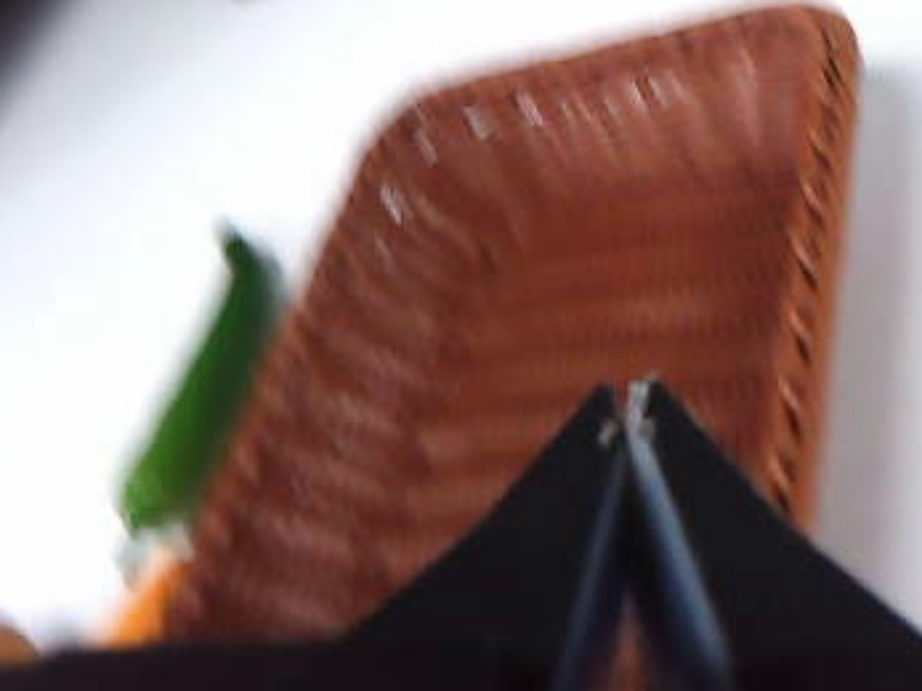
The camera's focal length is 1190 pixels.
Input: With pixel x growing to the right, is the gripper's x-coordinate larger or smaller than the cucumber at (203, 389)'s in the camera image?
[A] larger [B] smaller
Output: A
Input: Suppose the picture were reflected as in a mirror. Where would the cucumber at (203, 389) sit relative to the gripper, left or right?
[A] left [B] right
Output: B
